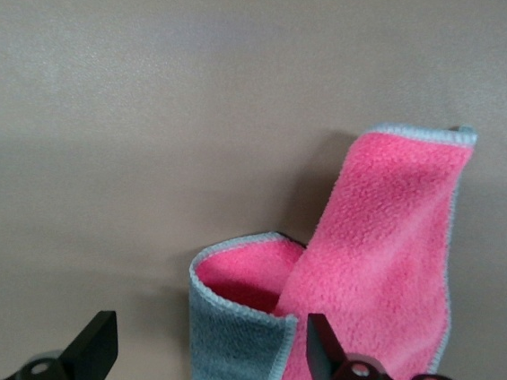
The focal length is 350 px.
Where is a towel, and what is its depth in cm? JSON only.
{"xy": [371, 270], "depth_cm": 15.7}
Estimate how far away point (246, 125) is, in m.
0.175
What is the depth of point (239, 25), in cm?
16.7
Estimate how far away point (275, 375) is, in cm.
16.6
